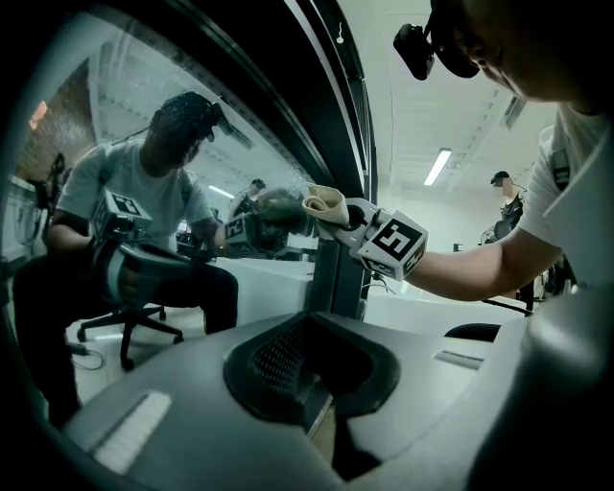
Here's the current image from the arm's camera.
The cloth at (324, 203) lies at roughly 22 centimetres from the camera.
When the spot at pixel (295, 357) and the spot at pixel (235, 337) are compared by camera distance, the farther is the spot at pixel (295, 357).
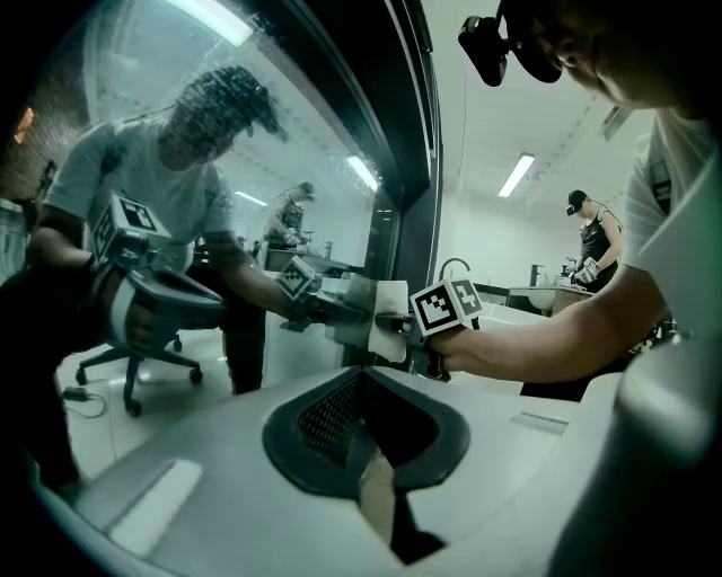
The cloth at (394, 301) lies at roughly 34 centimetres from the camera.
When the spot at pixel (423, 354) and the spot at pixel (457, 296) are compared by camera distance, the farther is the spot at pixel (423, 354).
